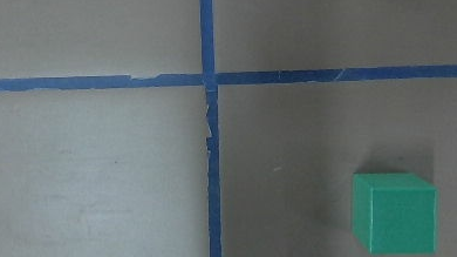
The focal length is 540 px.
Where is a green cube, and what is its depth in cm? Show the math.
Location: (393, 203)
Edge pixels: (353, 213), (436, 213)
Apparent size = 436 - 353 = 83 px
Physical size ≈ 6.2 cm
Distance = focal length * physical size / apparent size = 540 * 6.2 / 83 = 40.3 cm
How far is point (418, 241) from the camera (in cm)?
39.6
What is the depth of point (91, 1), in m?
0.428
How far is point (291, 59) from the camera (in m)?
0.432
